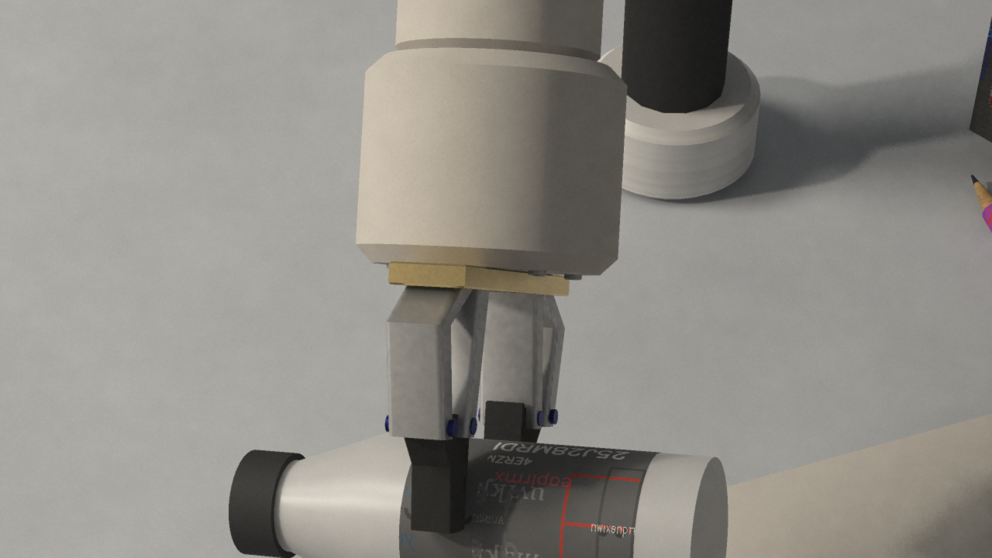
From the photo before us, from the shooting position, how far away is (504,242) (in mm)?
543

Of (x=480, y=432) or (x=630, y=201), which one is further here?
(x=630, y=201)

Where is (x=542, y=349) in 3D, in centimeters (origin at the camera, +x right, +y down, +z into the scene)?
(1.4, 2.1, 60.4)

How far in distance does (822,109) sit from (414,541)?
37.3 cm

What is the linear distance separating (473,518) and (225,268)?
0.885ft

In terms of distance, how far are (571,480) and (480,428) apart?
0.611 feet

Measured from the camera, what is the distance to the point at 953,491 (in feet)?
2.340

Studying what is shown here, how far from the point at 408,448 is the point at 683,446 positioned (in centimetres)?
20.8

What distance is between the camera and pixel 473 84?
54.4 cm

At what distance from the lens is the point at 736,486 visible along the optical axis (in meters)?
0.715

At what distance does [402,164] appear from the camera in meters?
0.551

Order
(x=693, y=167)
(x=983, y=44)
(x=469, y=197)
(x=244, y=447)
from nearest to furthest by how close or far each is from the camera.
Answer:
(x=469, y=197)
(x=244, y=447)
(x=693, y=167)
(x=983, y=44)

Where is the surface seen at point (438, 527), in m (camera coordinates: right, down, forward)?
(-0.015, 0.065, 0.545)

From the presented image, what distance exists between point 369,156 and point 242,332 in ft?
0.726

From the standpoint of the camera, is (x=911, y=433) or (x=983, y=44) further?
(x=983, y=44)

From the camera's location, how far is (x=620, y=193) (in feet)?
1.877

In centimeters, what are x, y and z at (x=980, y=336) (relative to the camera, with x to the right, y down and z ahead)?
(17.9, 2.1, 76.9)

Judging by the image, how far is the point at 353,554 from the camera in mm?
567

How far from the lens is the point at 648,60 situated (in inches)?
31.35

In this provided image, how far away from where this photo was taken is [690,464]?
0.550 m

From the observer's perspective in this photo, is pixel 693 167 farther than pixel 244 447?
Yes

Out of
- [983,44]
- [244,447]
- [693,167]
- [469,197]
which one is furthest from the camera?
[983,44]

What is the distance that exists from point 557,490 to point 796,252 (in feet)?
0.917
